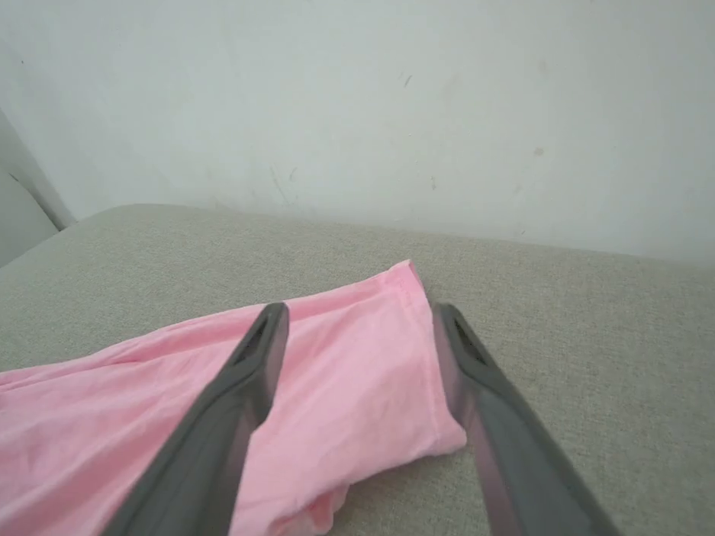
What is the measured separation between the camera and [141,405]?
8.90 inches

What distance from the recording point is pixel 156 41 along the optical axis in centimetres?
53.9

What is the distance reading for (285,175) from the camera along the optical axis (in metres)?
0.598

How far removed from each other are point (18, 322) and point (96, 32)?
1.572 feet

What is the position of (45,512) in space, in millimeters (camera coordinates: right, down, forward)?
(-155, 121, 181)

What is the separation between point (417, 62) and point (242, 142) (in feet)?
1.012

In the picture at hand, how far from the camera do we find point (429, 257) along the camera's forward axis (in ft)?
1.178

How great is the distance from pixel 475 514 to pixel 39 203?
1.296m

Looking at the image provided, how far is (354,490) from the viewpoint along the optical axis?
0.193 metres

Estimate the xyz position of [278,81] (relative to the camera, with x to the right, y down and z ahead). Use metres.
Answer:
(-0.106, -0.248, 0.499)

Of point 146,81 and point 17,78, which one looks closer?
point 146,81

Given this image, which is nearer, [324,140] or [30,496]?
[30,496]

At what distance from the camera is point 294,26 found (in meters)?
0.443

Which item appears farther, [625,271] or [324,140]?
[324,140]

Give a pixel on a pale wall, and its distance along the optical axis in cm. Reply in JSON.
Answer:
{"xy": [411, 107], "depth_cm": 44.8}

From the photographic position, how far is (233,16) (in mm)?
466

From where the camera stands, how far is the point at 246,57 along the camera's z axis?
0.496m

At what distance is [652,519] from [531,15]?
398 mm
